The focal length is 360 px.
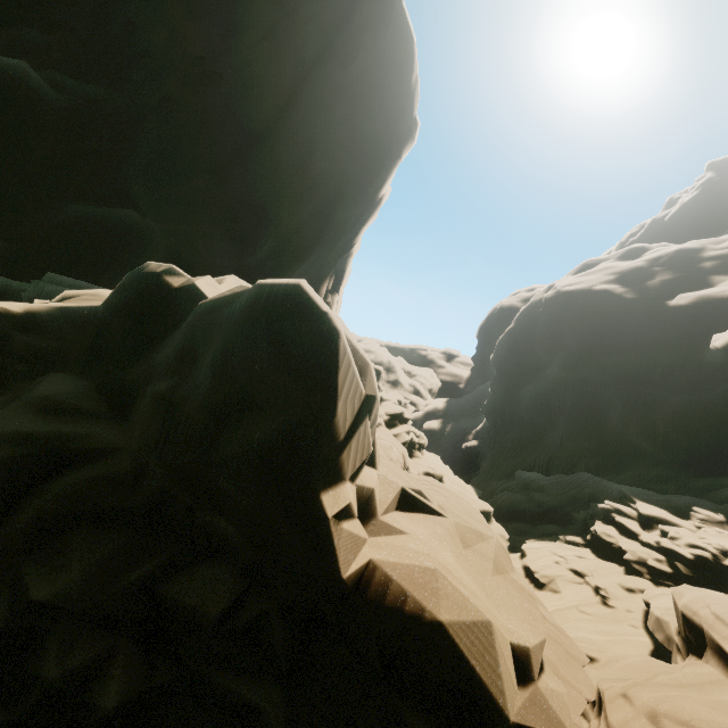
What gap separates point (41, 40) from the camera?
15141mm

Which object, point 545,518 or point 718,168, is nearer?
point 545,518

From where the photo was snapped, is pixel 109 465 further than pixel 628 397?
No

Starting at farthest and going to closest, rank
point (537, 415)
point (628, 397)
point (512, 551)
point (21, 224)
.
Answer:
point (537, 415)
point (628, 397)
point (512, 551)
point (21, 224)

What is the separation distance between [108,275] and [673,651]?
23.9 metres

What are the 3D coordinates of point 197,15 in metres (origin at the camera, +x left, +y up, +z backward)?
(7.29, 15.24, -15.91)

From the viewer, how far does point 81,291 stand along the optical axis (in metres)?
6.31

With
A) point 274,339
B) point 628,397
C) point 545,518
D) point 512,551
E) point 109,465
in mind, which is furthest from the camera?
point 628,397

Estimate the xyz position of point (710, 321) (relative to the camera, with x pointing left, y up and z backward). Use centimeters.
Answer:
(-2749, 339, -2889)

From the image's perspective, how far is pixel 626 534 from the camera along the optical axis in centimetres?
1853

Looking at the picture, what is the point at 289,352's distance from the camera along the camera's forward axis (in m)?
2.37

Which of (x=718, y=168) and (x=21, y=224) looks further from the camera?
(x=718, y=168)

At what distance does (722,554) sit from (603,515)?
199 inches

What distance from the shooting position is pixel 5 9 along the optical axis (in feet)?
51.1

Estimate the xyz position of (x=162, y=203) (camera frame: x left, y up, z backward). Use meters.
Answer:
(9.54, 7.61, -17.20)

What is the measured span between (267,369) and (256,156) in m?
17.5

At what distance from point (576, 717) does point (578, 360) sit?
37029 millimetres

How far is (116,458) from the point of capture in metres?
3.71

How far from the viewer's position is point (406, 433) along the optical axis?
1338cm

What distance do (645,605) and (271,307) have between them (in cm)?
1879

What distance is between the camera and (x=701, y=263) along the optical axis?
35469 mm

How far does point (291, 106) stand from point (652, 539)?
85.5 ft

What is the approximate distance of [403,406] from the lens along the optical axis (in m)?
15.1
